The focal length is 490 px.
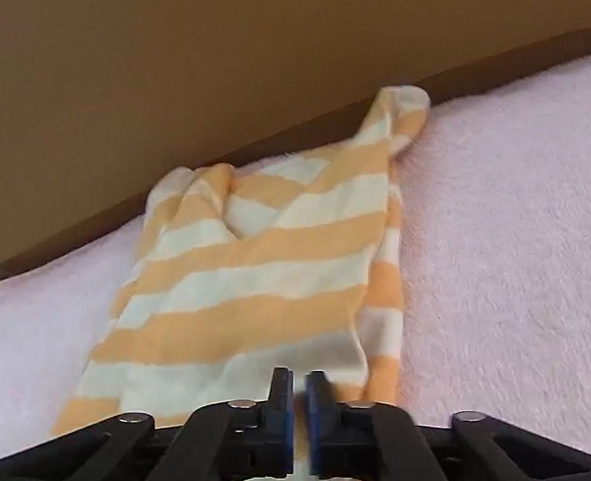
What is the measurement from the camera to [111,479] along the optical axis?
0.068m

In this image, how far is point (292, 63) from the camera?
1.107 ft

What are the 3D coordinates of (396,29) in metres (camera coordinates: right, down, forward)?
(0.067, -0.142, 0.312)

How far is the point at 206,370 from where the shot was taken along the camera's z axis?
20.3 cm

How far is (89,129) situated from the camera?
1.268 feet

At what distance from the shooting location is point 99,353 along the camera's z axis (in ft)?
0.891

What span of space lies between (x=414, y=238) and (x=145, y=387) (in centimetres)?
14.1

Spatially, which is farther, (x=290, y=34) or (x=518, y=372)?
(x=290, y=34)

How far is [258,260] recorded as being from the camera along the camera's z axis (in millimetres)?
242

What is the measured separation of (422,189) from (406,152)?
46mm

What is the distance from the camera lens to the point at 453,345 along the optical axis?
17.2 cm

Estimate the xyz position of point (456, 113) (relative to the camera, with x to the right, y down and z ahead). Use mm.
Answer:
(103, -82, 305)

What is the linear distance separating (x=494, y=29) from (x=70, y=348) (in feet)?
1.201

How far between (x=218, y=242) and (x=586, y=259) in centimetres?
19.9

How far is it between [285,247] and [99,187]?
0.848ft

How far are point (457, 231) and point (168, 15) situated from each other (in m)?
0.243

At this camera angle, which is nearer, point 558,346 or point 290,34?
point 558,346

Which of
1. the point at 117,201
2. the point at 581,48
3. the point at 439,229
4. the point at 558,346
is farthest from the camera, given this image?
the point at 117,201

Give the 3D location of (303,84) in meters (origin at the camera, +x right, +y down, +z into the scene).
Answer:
(0.006, -0.112, 0.349)

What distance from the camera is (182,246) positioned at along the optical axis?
1.007 feet

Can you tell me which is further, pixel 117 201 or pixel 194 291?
pixel 117 201

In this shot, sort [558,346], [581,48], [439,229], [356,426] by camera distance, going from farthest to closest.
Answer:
[581,48]
[439,229]
[558,346]
[356,426]

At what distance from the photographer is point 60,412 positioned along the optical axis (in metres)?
0.245
